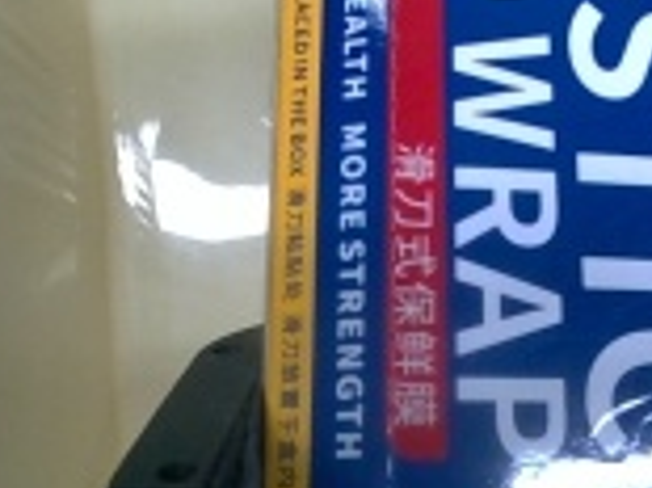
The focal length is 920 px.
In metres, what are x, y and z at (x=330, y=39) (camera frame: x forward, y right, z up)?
(0.098, 0.001, 0.021)

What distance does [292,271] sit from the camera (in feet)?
0.30

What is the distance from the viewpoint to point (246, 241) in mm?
378

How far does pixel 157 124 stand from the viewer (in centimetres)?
37.9

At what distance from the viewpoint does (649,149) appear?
93 mm

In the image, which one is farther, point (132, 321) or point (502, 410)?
point (132, 321)

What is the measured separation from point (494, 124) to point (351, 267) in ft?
0.07

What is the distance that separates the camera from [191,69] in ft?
1.26

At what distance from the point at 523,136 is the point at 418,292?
20 millimetres

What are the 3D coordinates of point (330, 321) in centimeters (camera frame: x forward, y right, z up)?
(8.8, 0.1, -0.8)

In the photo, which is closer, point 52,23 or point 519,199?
point 519,199

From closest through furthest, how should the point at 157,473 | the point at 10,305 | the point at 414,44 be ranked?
the point at 157,473, the point at 414,44, the point at 10,305

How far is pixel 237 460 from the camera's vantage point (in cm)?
7.9

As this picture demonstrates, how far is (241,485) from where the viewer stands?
0.08m

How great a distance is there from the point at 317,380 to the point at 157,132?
12.00 inches

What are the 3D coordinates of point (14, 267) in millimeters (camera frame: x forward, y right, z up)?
(262, -84, -7)

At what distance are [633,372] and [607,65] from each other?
33 millimetres

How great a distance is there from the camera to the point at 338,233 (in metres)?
0.09

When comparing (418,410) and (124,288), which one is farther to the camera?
(124,288)

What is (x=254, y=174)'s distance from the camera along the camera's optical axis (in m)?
0.38

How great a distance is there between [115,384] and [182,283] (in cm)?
4.7

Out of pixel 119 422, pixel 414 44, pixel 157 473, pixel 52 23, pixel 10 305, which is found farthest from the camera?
pixel 119 422

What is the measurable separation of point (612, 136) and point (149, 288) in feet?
0.97
